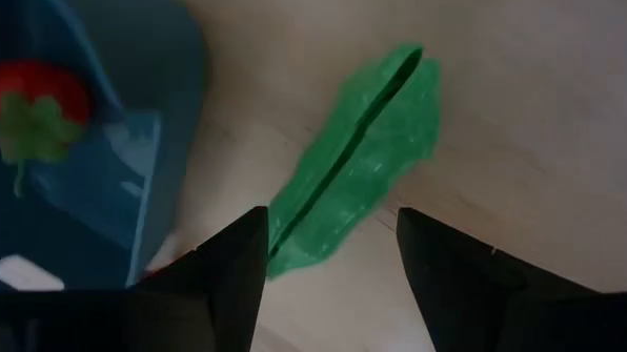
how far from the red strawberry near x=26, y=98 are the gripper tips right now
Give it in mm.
124 millimetres.
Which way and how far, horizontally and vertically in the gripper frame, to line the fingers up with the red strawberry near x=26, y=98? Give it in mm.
115 millimetres left, 36 millimetres up.
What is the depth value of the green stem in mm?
174 millimetres.
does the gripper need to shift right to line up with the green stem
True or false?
False.
